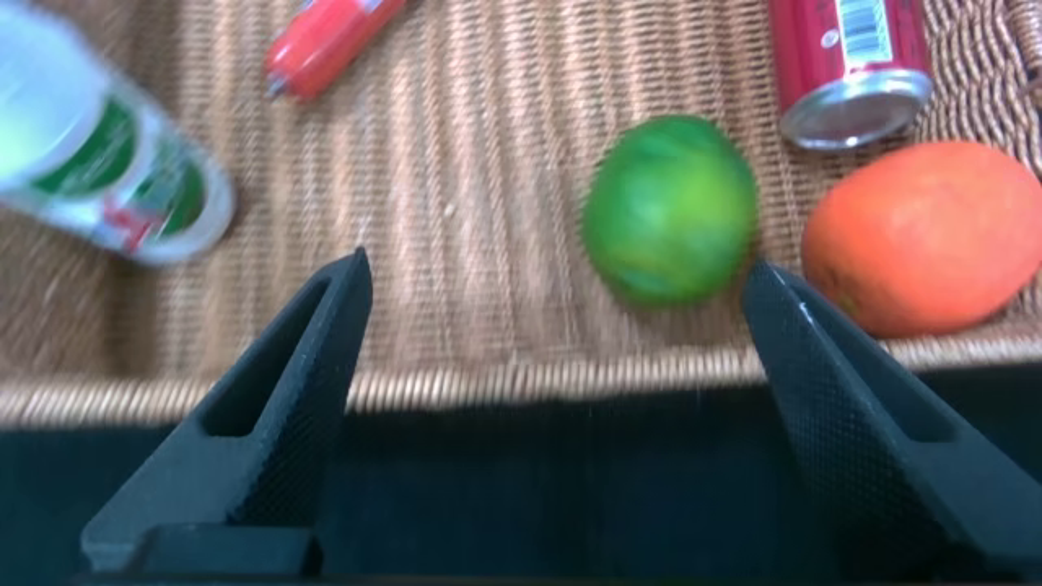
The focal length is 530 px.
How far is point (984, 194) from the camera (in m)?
0.175
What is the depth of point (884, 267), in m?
0.187
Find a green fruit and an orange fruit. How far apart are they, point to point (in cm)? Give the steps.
Green fruit: at (671, 207), depth ≈ 19.2 cm
Orange fruit: at (920, 236), depth ≈ 18.0 cm
Difference in the image plane ≈ 8.3 cm
Depth difference = 19.2 - 18.0 = 1.2 cm
Total distance = sqrt(difference in the image plane^2 + depth difference^2) = sqrt(8.3^2 + 1.2^2) = 8.4 cm
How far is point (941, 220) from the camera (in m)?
0.177
